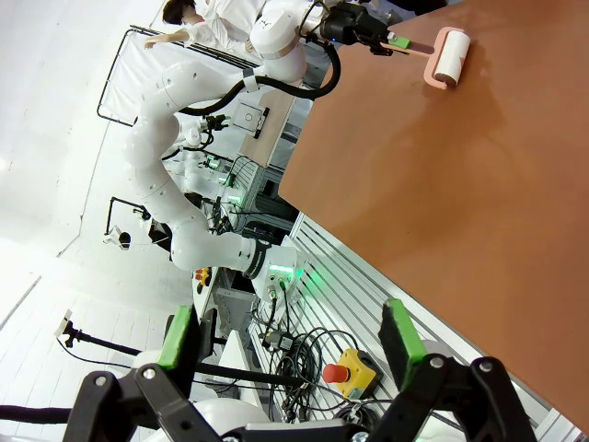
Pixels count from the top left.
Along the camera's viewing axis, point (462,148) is 486 mm out.
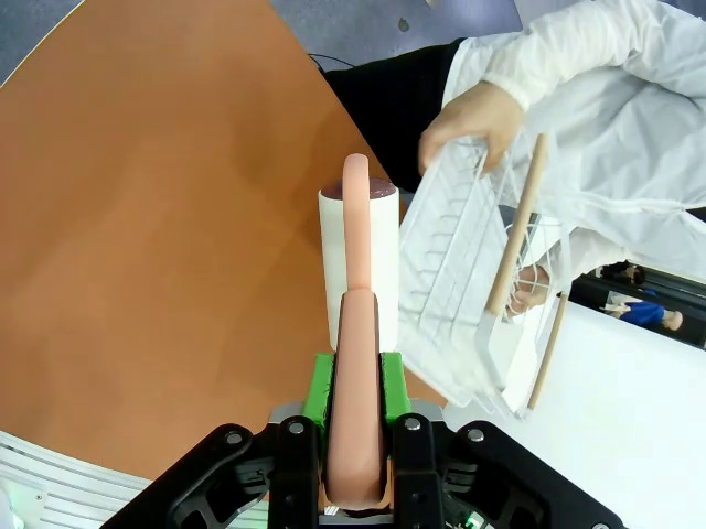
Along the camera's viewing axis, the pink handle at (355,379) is 129 mm out.
